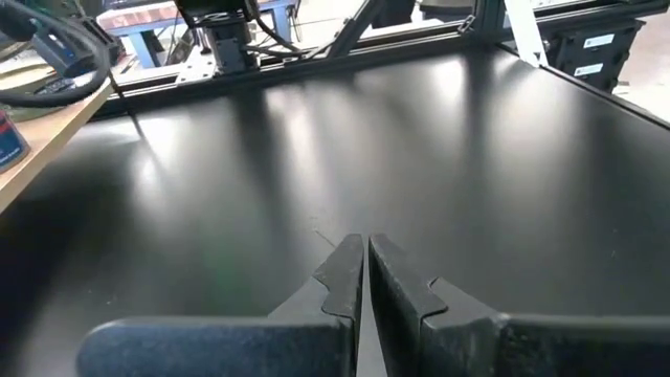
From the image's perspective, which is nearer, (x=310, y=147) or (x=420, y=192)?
(x=420, y=192)

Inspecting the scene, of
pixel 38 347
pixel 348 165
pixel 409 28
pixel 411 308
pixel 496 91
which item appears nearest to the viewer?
pixel 411 308

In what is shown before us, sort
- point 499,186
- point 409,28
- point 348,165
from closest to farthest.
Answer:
point 499,186 → point 348,165 → point 409,28

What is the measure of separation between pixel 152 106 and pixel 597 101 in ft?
1.691

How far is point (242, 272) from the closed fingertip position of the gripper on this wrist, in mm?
128

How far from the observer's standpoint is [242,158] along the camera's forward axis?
319 millimetres

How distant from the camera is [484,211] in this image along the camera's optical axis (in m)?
0.231

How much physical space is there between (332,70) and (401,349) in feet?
1.467

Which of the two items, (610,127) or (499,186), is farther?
(610,127)

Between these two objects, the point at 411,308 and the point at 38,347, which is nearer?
the point at 411,308

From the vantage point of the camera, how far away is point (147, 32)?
147.3 centimetres

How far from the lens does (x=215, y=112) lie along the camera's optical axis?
1.336ft

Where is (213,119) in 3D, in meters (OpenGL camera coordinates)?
(-0.144, 0.084, -0.392)

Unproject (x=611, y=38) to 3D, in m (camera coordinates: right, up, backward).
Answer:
(0.408, 0.229, -0.499)

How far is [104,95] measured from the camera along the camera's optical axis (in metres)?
0.402

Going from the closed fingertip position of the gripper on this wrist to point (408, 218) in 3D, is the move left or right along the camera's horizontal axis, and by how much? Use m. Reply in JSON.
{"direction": "right", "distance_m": 0.039}

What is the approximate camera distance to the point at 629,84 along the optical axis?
187.7 centimetres

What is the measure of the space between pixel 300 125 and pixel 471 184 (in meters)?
0.186

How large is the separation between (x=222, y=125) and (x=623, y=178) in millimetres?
367

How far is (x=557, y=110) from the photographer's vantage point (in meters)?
0.322

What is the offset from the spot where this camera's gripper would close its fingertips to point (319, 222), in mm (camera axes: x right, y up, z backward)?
(-22, -2, -131)

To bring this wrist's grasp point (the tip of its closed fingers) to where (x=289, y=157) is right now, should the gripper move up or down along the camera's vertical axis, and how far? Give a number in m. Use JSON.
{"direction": "up", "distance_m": 0.051}

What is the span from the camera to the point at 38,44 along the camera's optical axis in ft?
0.801

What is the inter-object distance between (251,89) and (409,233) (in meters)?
0.324

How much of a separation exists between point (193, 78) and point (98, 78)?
0.135 metres

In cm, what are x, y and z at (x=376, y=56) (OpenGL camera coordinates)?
(5.5, 19.1, -47.4)

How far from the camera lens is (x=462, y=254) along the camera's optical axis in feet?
0.671
